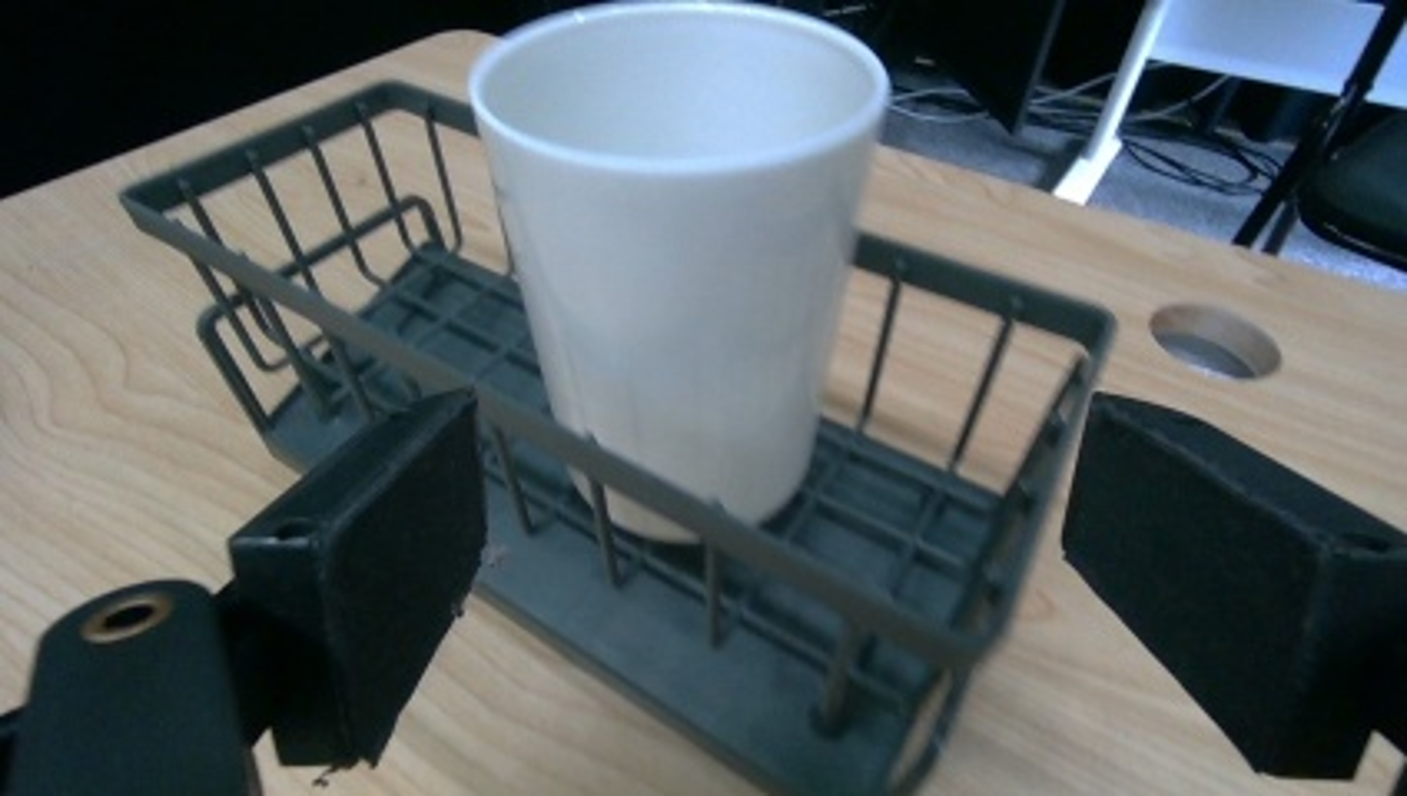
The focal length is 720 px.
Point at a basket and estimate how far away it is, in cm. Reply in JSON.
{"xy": [798, 635], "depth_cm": 18.5}
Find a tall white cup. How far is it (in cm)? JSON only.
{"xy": [675, 114], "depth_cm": 16.5}
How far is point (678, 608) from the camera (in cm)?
19.5
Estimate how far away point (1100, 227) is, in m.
0.37
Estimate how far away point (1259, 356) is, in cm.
31.0
